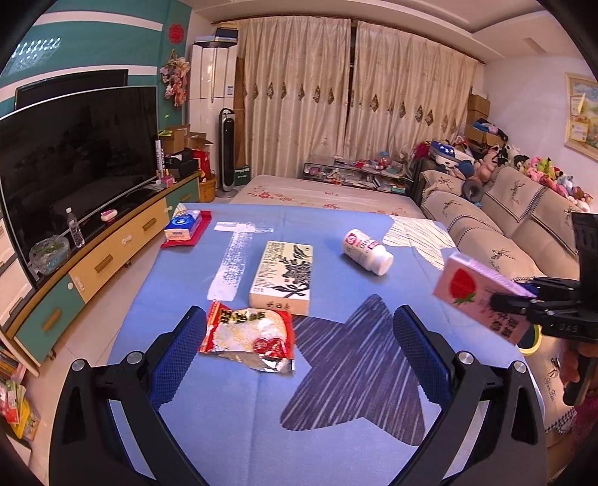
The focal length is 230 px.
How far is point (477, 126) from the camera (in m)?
1.744
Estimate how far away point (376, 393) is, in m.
0.194
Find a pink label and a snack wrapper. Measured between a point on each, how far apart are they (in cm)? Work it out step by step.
Pink label: pixel (366, 251), depth ~ 34.6 cm
Snack wrapper: pixel (248, 338), depth ~ 22.7 cm
Gap in the image plane ~ 18.3 cm
Depth gap = 34.6 - 22.7 = 11.9 cm
Straight-line distance = sqrt(gap in the image plane**2 + depth gap**2) = sqrt(18.3**2 + 11.9**2) = 21.8 cm
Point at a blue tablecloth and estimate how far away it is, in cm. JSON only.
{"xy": [336, 429], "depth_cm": 16.2}
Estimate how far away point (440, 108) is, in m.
2.035
